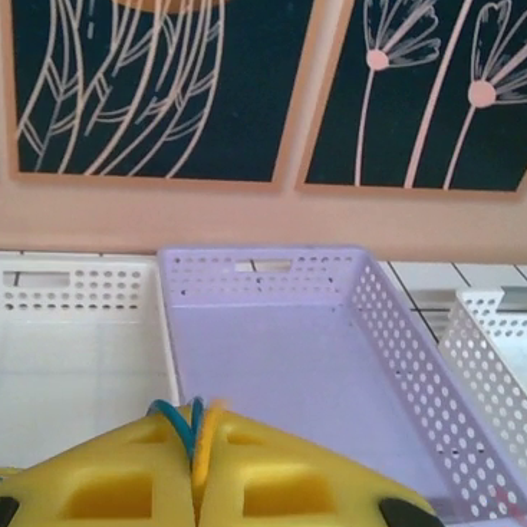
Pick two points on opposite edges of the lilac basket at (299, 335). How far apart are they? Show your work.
Real span ≈ 36.2 cm
Edges: (161, 264), (501, 448)
Apparent span = √((501 - 161)² + (448 - 264)²) = 387 px
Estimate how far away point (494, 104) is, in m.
0.687
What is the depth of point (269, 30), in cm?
60.2
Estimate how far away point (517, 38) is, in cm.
64.1
